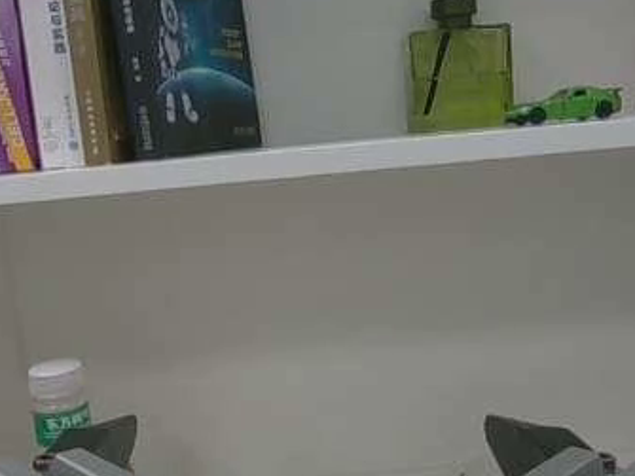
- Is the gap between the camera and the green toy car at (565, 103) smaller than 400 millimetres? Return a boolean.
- False
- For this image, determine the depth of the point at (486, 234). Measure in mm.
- 734 millimetres
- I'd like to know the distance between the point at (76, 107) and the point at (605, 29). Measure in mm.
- 490 millimetres
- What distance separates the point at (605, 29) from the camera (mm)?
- 715 millimetres
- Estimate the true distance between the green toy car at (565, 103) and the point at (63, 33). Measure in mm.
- 346 millimetres
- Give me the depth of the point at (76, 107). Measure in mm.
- 512 millimetres
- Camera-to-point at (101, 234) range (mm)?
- 715 millimetres
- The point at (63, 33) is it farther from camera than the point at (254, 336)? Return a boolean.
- False
